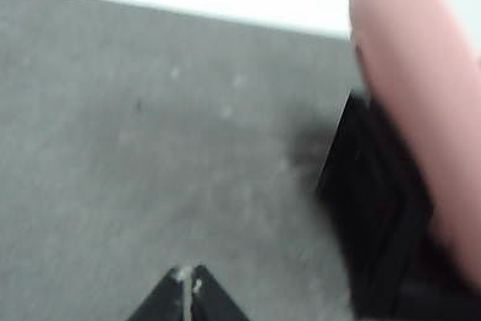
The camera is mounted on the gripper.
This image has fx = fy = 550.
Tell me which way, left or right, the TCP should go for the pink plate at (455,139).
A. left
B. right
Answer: B
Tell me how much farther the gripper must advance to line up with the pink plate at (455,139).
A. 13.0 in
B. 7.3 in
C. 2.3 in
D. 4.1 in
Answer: D
